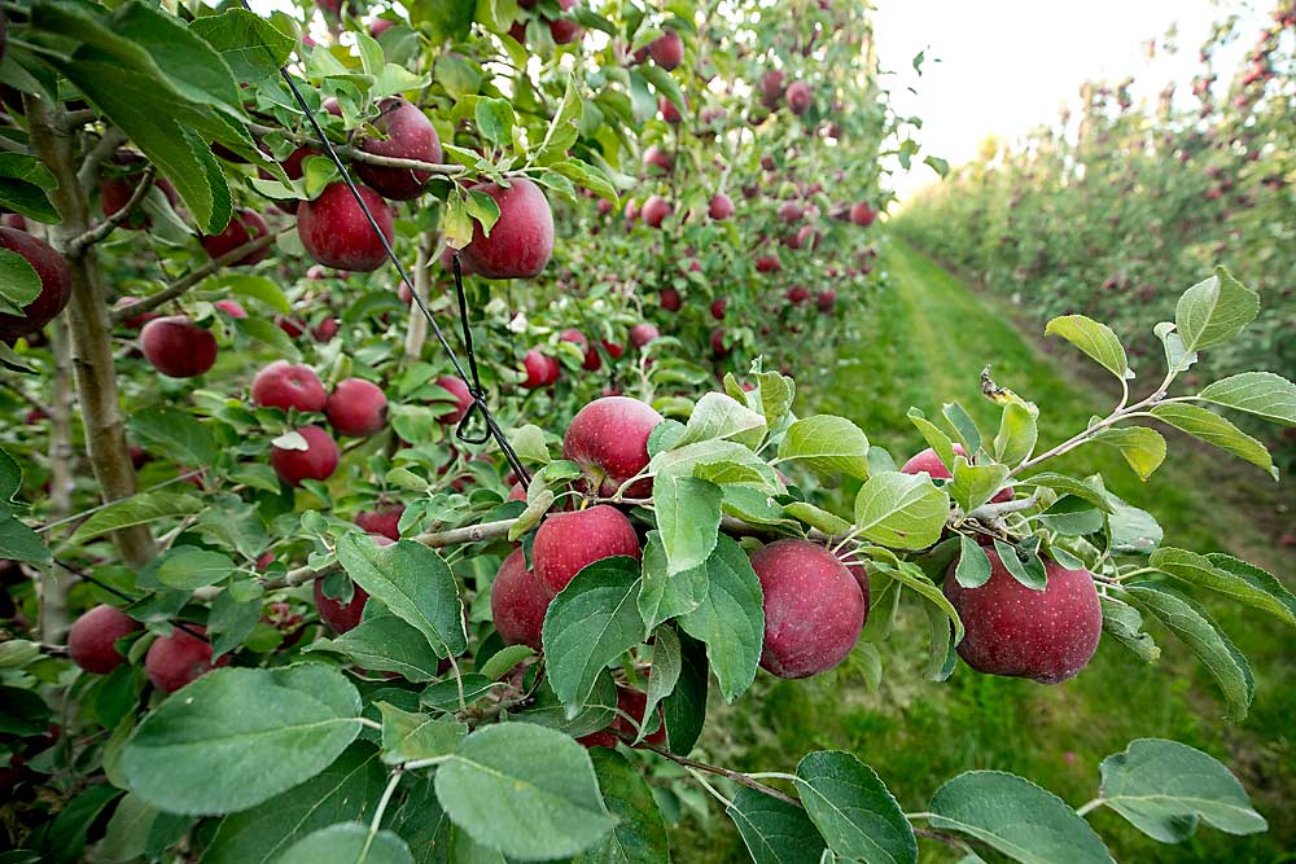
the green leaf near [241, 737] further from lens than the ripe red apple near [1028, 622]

nope

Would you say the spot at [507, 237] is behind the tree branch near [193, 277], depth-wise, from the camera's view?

nope

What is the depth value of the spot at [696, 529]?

34.1 cm

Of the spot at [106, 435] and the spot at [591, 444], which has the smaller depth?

the spot at [591, 444]

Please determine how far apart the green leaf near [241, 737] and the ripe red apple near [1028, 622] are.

39.7 cm

